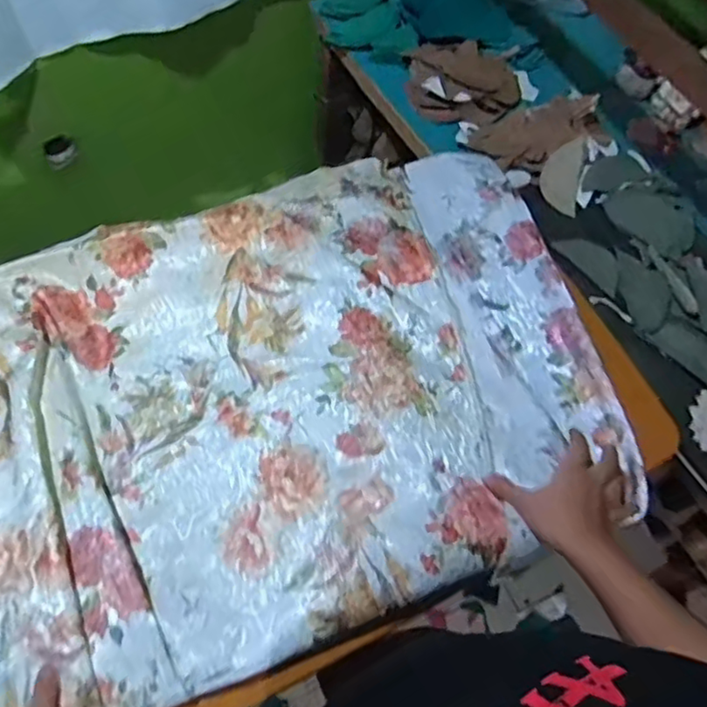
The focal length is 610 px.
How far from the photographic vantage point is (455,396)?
0.645 metres

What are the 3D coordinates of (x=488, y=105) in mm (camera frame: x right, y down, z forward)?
(208, -387, 998)

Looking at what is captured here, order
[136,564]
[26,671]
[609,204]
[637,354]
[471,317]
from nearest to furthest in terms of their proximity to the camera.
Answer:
[26,671] < [136,564] < [471,317] < [637,354] < [609,204]

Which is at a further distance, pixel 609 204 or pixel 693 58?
pixel 609 204

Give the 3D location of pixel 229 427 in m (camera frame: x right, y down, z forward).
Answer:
(-0.129, 0.077, 0.619)

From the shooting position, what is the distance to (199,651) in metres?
0.515

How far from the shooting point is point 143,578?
54.4 cm

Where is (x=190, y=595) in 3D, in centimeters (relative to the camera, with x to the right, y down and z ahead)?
(-15.0, 22.3, 54.3)

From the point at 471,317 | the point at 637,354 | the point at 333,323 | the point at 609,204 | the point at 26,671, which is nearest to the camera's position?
the point at 26,671

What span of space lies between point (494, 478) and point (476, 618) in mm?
750

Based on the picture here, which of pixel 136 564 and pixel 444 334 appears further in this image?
pixel 444 334

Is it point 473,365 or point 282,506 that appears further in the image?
point 473,365

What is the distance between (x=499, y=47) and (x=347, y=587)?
2.878ft

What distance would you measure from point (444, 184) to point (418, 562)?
48.2 cm

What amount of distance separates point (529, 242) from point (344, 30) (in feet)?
1.718

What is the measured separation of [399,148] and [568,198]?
1.196ft

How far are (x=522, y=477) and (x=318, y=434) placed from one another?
211 mm

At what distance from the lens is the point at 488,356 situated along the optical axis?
0.668m

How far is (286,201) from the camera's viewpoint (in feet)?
2.308

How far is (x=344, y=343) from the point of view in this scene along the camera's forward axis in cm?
62.8

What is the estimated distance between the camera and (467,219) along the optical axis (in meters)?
0.800

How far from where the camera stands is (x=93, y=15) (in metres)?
0.946

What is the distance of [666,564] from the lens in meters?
1.093
